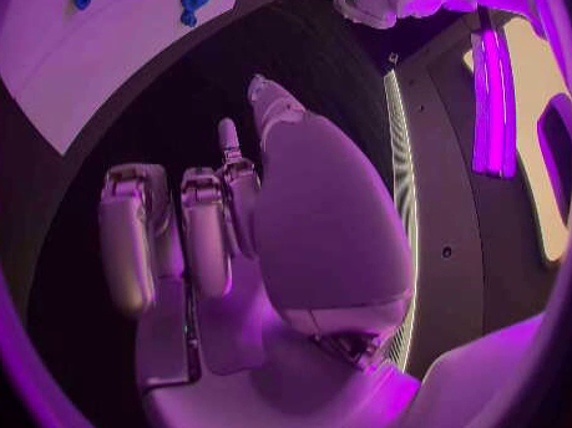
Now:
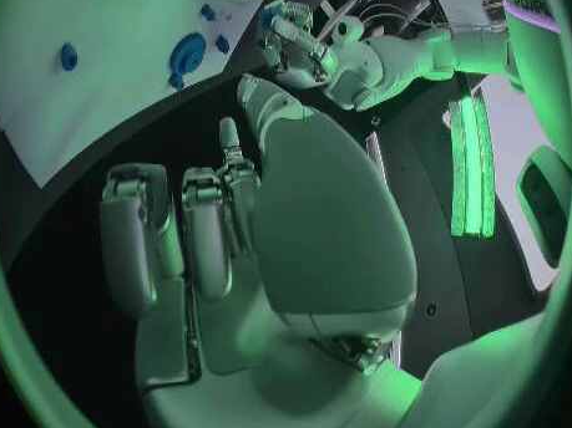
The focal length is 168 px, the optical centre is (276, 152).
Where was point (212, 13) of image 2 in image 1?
out of view
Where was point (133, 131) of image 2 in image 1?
[150, 78]
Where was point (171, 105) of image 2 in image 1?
[185, 46]
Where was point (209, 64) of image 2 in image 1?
out of view
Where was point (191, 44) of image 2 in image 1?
out of view
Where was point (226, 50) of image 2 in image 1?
out of view
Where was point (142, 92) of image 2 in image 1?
[155, 33]
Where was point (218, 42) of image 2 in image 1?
out of view
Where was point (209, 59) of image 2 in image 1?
out of view
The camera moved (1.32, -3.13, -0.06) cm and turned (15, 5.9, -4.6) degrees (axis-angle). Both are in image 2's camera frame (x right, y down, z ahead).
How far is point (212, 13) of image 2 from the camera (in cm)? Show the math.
In image 1: out of view, so can't triangulate
Depth by eye ≈ 18.1 cm
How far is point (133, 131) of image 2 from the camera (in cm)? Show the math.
In image 1: (150, 78)
Lens distortion: too large to triangulate
Depth by eye ≈ 23.3 cm
